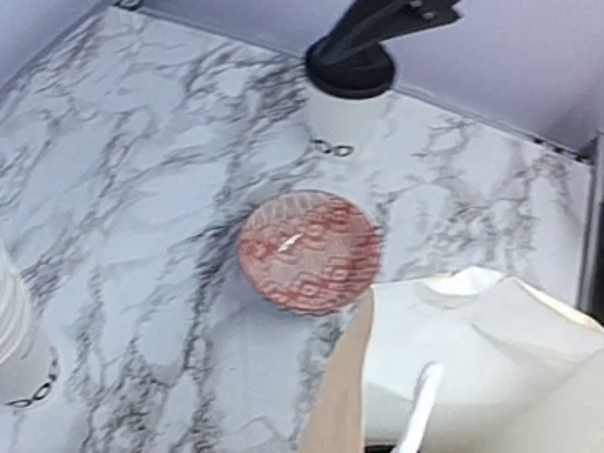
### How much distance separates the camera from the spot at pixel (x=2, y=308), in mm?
Roughly 315 mm

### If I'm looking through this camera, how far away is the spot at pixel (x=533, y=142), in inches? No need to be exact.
Roughly 25 in

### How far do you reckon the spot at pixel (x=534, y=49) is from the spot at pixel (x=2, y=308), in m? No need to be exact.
Roughly 0.62 m

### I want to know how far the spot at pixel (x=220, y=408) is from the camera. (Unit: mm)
Roughly 429 mm

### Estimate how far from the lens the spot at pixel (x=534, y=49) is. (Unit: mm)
Roughly 622 mm

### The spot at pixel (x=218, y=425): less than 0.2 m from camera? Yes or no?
No

